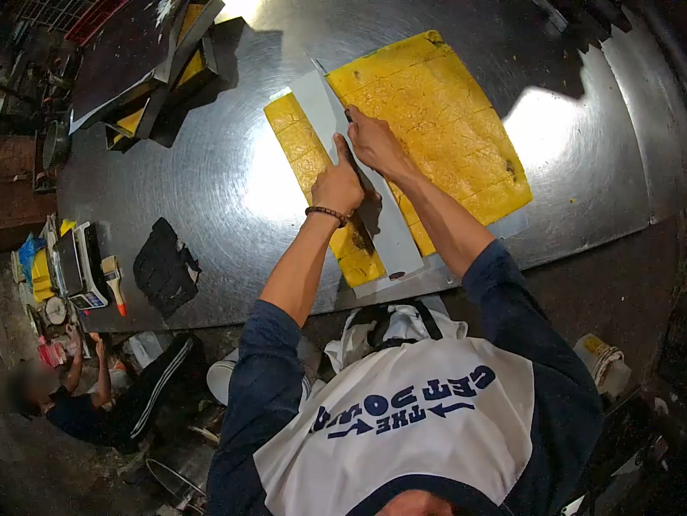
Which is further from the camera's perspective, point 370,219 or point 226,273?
point 226,273

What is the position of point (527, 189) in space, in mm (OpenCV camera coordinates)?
(382, -138, 433)

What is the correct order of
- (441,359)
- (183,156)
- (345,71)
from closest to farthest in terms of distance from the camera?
(441,359) < (345,71) < (183,156)

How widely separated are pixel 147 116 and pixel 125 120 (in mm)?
101

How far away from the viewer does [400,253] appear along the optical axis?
0.469 meters

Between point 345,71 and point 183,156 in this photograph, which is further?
point 183,156

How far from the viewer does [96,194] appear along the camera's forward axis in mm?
619

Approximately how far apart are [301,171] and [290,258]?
8.84 inches

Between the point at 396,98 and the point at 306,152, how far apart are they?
21.1cm

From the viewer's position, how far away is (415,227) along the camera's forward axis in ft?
1.597

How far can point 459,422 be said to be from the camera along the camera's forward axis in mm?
186

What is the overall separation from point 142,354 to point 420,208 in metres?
1.846

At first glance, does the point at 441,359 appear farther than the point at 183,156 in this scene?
No

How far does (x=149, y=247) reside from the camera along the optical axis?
0.601 meters

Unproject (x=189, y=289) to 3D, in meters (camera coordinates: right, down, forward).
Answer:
(-0.401, 0.084, 0.604)

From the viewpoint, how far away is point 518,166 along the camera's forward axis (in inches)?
16.76

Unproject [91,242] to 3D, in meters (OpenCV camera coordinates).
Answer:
(-0.900, -0.057, 0.618)

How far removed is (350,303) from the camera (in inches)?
22.06

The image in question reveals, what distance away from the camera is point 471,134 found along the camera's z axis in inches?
17.02

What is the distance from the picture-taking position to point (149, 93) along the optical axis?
39.7 cm

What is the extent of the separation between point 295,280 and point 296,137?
30.6 centimetres

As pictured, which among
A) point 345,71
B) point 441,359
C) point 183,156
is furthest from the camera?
point 183,156

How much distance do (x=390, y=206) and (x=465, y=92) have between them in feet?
0.976
